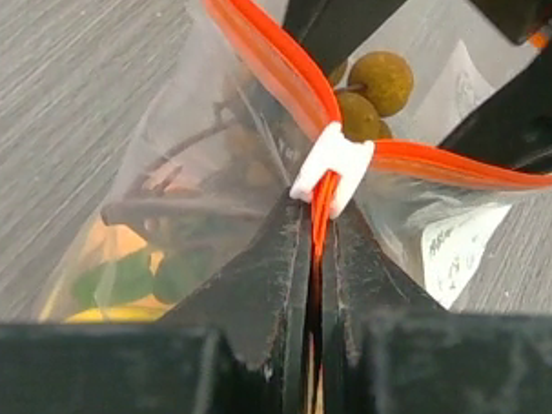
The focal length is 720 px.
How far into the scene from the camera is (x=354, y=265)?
102mm

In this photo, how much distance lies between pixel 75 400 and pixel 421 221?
167 millimetres

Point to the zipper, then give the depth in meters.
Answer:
[259,30], 0.153 meters

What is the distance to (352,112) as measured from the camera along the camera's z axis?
0.260 meters

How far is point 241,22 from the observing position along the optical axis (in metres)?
0.157

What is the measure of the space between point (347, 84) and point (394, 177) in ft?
0.419

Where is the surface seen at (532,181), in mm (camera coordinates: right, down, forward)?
(63, -6, 171)

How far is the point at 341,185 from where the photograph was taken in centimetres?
12.2

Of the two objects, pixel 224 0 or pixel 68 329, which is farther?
pixel 224 0

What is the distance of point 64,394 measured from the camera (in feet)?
0.113

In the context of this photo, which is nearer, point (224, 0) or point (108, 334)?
point (108, 334)

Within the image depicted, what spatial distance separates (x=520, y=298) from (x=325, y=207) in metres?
0.324

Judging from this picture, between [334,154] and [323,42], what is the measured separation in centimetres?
8.7

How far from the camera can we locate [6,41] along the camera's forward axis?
41.7 cm

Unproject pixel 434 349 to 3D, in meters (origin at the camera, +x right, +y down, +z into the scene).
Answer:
(0.008, 0.007, 0.035)

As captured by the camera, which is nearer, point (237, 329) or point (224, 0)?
point (237, 329)

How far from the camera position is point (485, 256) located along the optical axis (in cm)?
42.0

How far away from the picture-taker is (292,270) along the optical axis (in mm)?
101
